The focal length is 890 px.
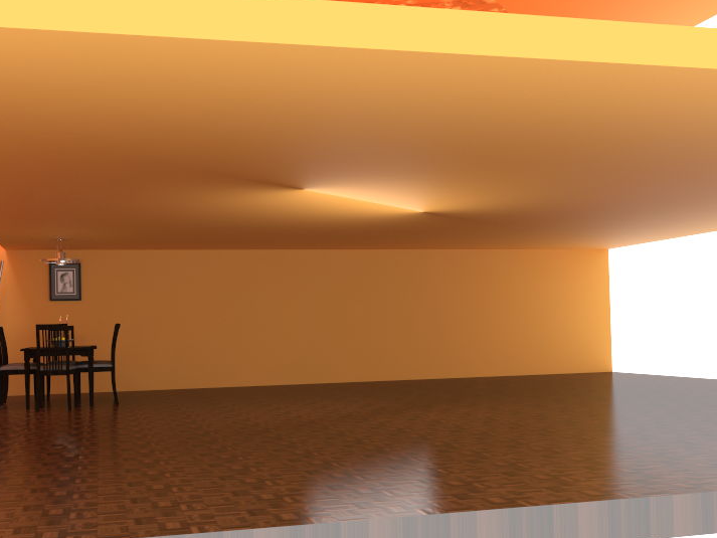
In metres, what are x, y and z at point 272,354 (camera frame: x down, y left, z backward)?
(1.08, 1.09, -11.19)

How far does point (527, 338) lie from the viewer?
1219 cm

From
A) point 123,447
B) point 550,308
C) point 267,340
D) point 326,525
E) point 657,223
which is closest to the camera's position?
point 326,525

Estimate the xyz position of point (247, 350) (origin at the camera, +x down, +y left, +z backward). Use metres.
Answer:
(1.02, 1.39, -11.11)

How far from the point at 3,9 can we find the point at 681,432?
447cm

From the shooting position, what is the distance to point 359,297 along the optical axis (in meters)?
11.6

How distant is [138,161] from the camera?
5291mm

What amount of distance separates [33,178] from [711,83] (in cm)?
406

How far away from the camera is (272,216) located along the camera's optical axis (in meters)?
8.03

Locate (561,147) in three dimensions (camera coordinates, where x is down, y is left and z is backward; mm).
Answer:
(-705, -1180, -5261)

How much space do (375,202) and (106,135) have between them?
3100 millimetres

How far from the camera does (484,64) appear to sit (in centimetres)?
356

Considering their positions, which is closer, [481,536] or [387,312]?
[481,536]

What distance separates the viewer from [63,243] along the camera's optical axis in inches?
389

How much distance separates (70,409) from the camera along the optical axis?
807cm

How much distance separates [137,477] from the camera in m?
4.22

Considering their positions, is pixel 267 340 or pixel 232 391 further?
pixel 267 340

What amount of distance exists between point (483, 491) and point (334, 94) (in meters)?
1.81

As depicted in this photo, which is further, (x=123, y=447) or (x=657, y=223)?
(x=657, y=223)

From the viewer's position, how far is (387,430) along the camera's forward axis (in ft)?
19.5

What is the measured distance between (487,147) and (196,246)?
609 centimetres

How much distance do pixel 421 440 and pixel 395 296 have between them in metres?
6.37

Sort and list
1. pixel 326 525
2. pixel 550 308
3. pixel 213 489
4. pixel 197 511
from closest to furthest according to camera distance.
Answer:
pixel 326 525 < pixel 197 511 < pixel 213 489 < pixel 550 308
